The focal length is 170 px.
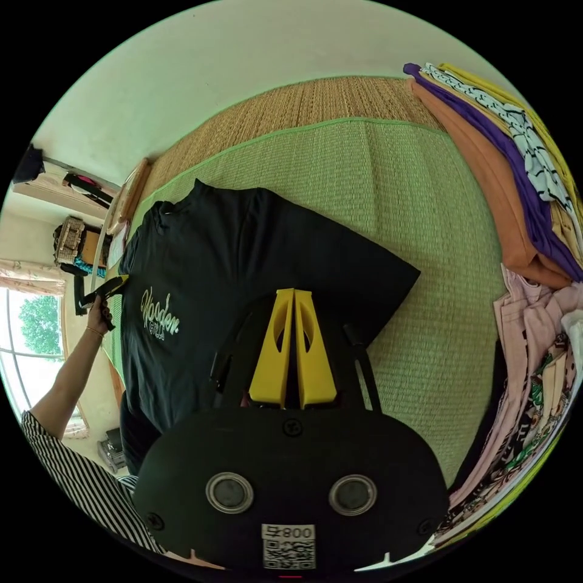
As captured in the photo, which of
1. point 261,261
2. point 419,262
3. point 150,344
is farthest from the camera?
point 150,344

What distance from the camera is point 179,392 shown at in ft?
1.011

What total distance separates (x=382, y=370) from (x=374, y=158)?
0.305 metres

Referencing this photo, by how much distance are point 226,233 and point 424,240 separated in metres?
0.306

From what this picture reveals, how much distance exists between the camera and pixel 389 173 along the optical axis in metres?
0.191

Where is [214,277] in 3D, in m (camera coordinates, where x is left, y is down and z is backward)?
(0.141, -0.031, -0.283)

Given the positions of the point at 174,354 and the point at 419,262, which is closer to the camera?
the point at 419,262

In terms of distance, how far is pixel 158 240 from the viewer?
0.395 meters

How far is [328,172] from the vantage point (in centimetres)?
22.4

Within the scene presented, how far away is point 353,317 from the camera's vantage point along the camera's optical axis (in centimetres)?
18.5

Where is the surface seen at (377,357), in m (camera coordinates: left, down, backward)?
(-0.101, 0.075, -0.185)

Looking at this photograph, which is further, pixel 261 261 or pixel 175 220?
pixel 175 220

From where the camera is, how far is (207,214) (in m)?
0.303

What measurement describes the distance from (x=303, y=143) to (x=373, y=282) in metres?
0.293

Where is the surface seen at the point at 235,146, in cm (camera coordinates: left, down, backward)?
(14.6, -37.2, -31.4)

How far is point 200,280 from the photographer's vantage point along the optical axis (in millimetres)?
298

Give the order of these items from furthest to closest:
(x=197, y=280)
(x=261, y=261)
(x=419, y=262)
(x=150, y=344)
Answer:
(x=150, y=344) > (x=197, y=280) > (x=261, y=261) > (x=419, y=262)

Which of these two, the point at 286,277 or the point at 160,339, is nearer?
the point at 286,277

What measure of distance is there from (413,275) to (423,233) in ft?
0.232

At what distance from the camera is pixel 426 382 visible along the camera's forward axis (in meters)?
0.159

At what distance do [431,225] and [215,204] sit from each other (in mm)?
372

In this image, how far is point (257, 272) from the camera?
244 millimetres

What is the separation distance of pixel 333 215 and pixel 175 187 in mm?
524
